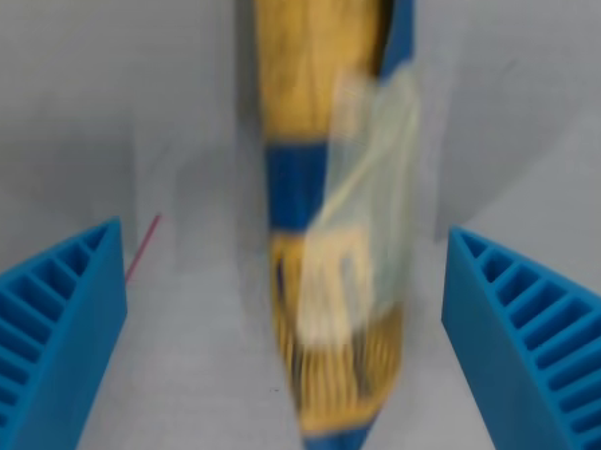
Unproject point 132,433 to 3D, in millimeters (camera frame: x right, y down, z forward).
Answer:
(-48, 59, 228)

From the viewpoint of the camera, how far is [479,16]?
199mm

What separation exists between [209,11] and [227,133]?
29mm

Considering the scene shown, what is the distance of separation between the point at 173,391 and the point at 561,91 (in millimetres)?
130

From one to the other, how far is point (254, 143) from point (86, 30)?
0.157 ft

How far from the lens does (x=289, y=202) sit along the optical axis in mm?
169

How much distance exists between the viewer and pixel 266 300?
219 millimetres

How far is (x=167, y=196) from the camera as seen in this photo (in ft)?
0.678

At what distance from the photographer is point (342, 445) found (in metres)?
0.181

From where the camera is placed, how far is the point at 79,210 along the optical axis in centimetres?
20.6

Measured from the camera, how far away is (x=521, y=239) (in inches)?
8.64

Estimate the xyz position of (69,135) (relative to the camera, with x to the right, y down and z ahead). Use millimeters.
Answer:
(-57, -22, 199)

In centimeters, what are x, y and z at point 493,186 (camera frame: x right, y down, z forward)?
(5.0, -1.0, 21.4)

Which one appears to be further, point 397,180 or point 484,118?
point 484,118

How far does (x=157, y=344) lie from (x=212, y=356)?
0.015 m

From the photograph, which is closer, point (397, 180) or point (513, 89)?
point (397, 180)

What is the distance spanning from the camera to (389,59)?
165mm

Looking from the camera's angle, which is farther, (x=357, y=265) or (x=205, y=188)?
(x=205, y=188)

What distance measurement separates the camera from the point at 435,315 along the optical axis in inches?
8.85

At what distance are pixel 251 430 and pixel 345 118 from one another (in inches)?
4.27

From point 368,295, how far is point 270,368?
64 mm
